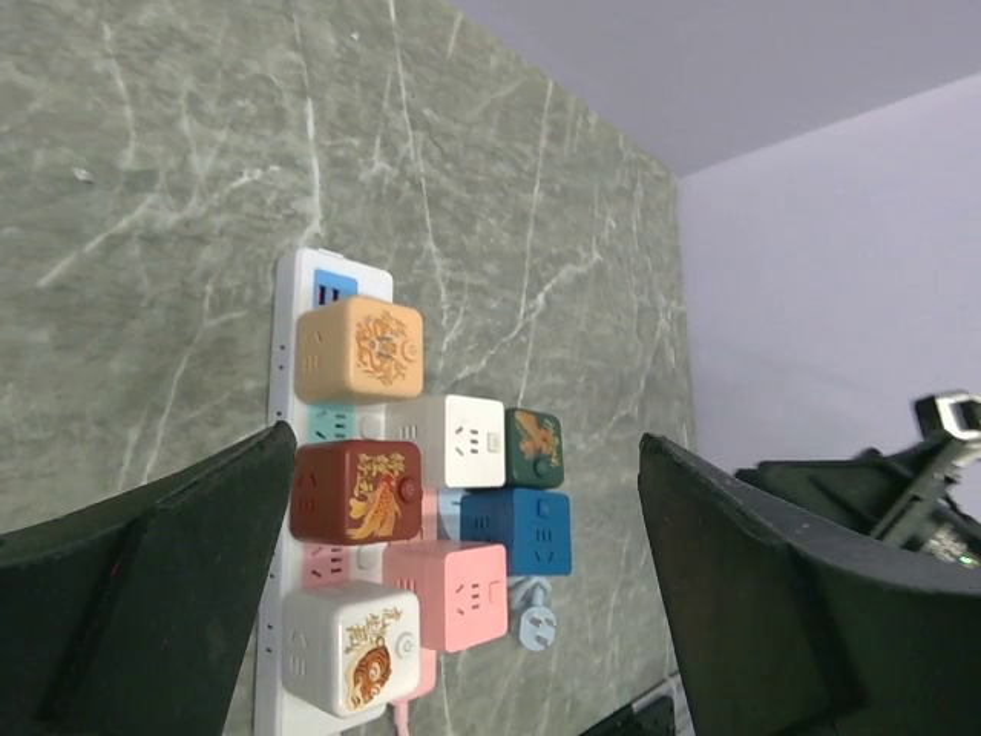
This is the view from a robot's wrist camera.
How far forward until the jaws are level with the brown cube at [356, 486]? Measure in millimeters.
75

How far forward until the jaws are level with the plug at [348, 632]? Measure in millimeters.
10

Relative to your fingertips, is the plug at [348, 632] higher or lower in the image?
lower

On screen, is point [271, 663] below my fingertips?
yes

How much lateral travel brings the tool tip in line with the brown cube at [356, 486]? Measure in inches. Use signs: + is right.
-2.6

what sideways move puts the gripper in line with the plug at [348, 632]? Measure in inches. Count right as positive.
-2.6

